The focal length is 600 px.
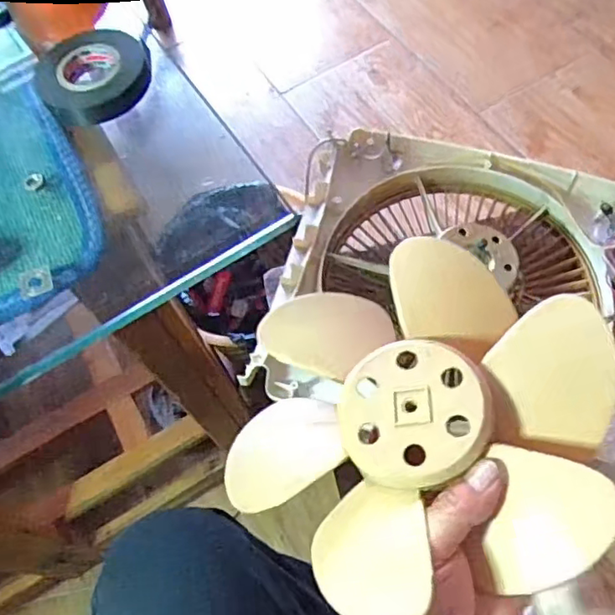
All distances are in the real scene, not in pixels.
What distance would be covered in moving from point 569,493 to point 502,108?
43.27 inches

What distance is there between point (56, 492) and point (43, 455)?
71mm

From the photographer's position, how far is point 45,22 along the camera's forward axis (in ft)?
1.354

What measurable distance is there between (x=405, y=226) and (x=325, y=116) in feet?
2.319

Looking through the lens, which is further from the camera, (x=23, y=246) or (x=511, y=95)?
(x=511, y=95)

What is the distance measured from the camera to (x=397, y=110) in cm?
127.0

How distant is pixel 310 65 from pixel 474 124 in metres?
0.400

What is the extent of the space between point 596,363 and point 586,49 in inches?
47.41

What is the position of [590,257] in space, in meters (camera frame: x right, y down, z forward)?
(0.283, -0.050, 0.597)

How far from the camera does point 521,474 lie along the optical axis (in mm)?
322

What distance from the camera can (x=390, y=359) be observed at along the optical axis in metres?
0.370

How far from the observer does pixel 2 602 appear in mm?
858

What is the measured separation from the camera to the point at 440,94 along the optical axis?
1.286 meters

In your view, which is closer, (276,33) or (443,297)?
(443,297)

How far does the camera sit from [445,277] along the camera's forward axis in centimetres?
39.3

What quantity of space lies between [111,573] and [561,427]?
1.003 feet

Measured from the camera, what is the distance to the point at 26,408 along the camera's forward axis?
110.1 cm

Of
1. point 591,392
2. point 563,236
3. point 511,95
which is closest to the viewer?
point 591,392

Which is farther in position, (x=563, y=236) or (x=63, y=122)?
(x=563, y=236)

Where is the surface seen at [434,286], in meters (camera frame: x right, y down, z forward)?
(0.083, -0.013, 0.392)

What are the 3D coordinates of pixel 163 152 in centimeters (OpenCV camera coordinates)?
(-29.1, -31.5, 121.0)

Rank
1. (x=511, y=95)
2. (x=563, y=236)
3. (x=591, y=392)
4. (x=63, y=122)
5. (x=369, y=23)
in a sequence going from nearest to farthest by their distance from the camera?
1. (x=591, y=392)
2. (x=63, y=122)
3. (x=563, y=236)
4. (x=511, y=95)
5. (x=369, y=23)

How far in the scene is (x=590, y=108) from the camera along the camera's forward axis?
1235mm
